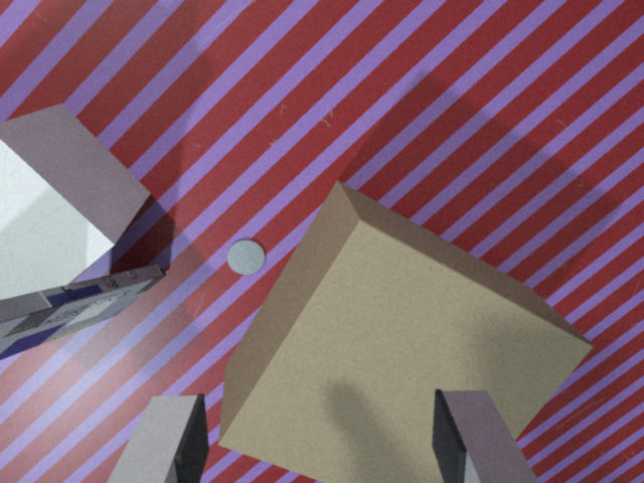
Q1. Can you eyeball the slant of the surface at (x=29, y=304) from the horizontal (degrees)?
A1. 90°

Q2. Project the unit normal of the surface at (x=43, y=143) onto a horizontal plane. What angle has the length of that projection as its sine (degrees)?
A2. 90°

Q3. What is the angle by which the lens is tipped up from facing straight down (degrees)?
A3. 23°

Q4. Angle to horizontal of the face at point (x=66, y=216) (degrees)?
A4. 0°

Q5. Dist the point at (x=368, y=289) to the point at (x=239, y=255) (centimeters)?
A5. 10 centimeters

